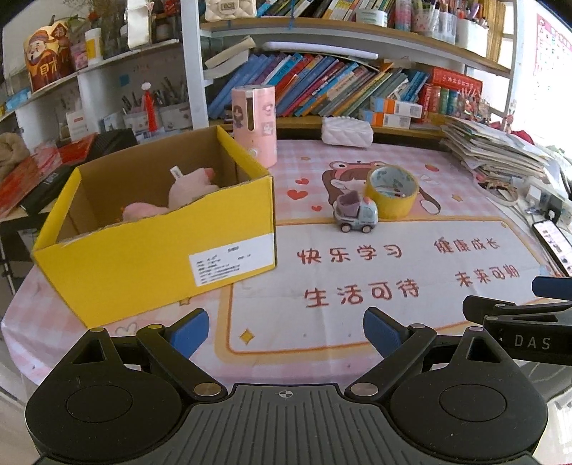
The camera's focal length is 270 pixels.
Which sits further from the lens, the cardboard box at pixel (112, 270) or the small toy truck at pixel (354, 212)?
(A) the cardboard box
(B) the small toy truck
B
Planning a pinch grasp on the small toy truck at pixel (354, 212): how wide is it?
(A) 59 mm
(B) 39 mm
A
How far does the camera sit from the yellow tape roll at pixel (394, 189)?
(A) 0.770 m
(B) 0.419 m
B
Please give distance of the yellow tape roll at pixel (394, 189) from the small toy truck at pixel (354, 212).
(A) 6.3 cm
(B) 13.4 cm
B
